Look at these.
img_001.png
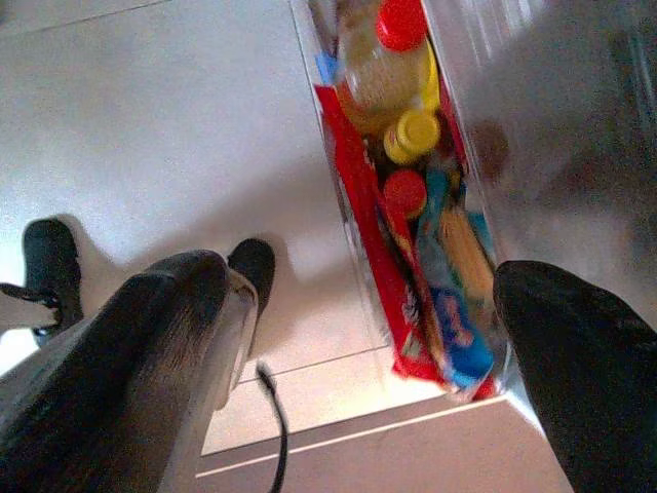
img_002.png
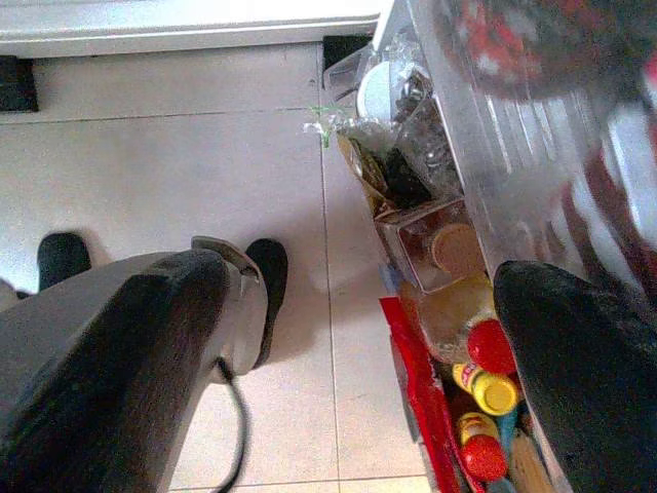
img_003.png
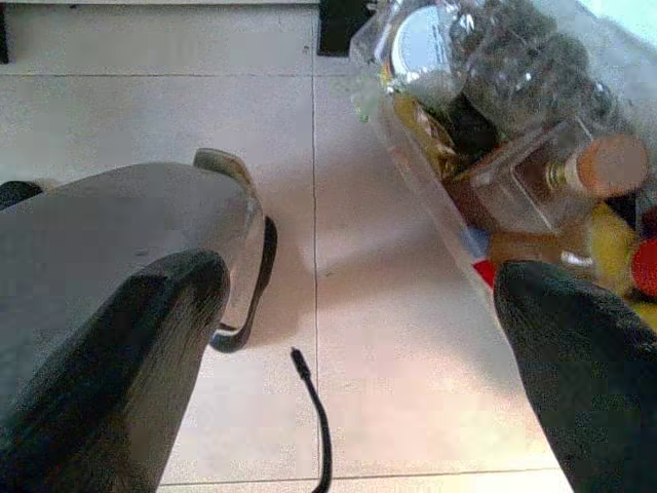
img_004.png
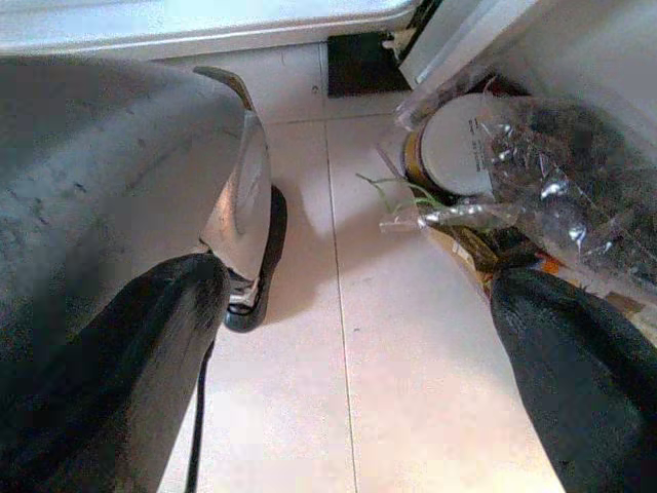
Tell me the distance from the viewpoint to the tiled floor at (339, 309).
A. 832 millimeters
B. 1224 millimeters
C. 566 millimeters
C. 566 millimeters
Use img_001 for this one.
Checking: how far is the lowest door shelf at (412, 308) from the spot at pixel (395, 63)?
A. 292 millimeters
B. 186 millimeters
B. 186 millimeters
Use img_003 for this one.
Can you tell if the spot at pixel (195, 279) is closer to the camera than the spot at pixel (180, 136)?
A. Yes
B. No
A. Yes
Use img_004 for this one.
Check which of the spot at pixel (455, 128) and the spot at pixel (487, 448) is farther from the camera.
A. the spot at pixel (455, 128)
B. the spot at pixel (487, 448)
B. the spot at pixel (487, 448)
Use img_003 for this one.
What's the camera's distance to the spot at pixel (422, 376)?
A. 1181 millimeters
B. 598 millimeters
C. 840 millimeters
B. 598 millimeters
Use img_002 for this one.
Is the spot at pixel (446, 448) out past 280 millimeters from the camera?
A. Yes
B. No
A. Yes
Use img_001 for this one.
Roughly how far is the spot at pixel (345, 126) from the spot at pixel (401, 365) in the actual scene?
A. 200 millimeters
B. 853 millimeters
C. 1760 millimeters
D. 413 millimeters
A. 200 millimeters
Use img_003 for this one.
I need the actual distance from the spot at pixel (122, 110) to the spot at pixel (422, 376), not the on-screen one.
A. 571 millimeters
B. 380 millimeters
A. 571 millimeters
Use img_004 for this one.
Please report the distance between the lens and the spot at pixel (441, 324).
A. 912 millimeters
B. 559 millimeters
B. 559 millimeters
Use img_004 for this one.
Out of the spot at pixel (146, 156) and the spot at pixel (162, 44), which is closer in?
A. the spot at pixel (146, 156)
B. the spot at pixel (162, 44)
A. the spot at pixel (146, 156)
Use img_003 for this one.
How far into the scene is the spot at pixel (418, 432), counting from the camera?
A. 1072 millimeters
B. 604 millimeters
B. 604 millimeters
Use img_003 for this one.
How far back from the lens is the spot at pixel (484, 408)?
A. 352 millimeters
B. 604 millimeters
B. 604 millimeters
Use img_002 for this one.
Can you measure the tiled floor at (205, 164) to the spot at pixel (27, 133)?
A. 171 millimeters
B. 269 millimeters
B. 269 millimeters
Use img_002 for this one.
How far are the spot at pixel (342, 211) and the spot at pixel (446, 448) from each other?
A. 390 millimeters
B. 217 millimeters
A. 390 millimeters
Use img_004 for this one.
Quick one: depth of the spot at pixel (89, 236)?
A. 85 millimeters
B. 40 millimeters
A. 85 millimeters
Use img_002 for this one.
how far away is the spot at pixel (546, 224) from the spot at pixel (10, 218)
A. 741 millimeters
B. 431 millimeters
A. 741 millimeters
